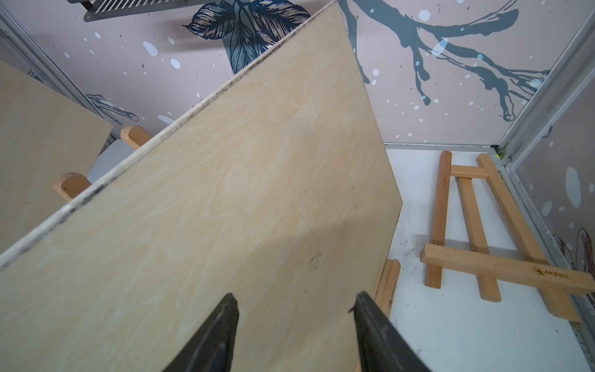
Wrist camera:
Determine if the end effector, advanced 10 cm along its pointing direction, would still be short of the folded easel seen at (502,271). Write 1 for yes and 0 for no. 1
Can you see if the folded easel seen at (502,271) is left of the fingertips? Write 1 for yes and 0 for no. 0
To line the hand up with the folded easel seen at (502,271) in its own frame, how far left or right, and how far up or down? 28.6 cm to the right; 14.3 cm down
